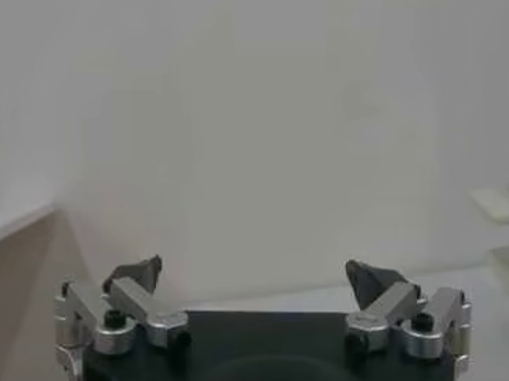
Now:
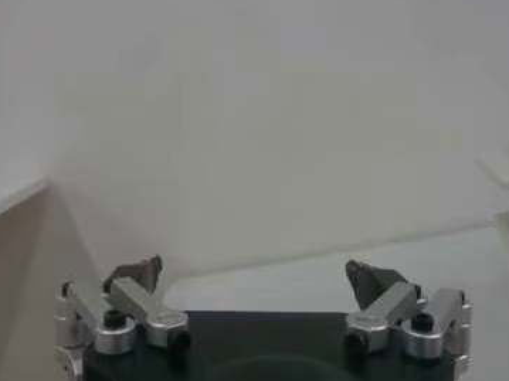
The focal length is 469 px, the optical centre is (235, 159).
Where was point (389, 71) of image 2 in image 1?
[390, 111]
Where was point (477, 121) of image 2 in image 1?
[474, 162]
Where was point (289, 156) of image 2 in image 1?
[292, 190]
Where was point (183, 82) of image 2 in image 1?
[192, 115]
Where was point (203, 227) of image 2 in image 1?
[205, 256]
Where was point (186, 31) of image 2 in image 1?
[197, 67]
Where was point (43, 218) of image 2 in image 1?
[49, 242]
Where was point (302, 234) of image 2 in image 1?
[302, 267]
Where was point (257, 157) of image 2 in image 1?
[261, 190]
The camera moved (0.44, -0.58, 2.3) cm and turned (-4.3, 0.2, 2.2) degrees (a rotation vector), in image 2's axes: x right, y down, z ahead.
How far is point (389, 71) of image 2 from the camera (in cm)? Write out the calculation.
Same point in image 1: (390, 111)
Lens distortion: small
With the camera's turn undone = (390, 111) rotated by (4.3, -0.2, -2.2) degrees = (387, 69)
Parallax in x = 387 − 389 = -2 px, too small to triangulate
Depth by eye ≈ 65.5 cm
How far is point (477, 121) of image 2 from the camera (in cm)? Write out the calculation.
Same point in image 1: (474, 162)
Lens distortion: small
With the camera's turn undone = (474, 162) rotated by (4.3, -0.2, -2.2) degrees = (472, 118)
Parallax in x = 472 − 477 = -5 px, too small to triangulate
Depth by eye ≈ 65.4 cm
